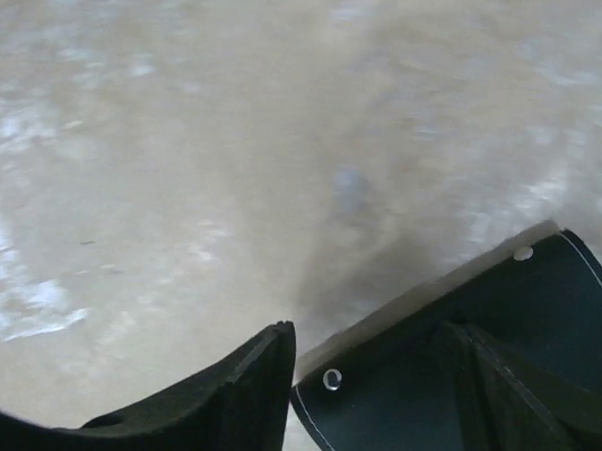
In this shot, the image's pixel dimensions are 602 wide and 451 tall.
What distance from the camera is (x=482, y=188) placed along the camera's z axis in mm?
153

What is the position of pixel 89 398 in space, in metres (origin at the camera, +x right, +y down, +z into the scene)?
(-0.073, 0.061, 0.183)

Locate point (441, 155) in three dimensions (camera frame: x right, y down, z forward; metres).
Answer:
(0.045, -0.023, 0.152)

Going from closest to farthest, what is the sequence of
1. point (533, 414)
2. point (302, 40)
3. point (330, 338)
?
1. point (533, 414)
2. point (302, 40)
3. point (330, 338)

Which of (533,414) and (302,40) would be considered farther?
(302,40)

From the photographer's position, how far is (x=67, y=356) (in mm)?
180

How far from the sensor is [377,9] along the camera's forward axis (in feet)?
0.474

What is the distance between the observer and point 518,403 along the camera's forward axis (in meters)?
0.083

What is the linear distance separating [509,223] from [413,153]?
0.131ft

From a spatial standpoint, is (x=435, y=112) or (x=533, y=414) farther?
(x=435, y=112)

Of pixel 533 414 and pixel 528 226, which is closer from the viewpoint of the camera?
pixel 533 414

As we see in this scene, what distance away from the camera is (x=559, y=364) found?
148 mm

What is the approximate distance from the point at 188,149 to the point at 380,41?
6.8 centimetres

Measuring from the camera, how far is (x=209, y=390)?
95 millimetres

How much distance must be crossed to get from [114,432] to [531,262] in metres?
0.130

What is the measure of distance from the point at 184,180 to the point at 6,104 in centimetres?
5.6

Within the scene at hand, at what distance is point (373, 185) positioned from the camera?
15.6cm

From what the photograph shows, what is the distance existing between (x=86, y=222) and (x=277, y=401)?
0.086 m

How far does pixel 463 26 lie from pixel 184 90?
86 millimetres

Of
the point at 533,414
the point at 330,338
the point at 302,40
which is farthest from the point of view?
the point at 330,338

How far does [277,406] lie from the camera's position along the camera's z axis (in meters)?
0.132

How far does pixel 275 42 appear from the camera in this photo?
150 millimetres

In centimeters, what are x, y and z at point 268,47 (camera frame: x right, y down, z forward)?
(-0.9, -5.3, 15.0)
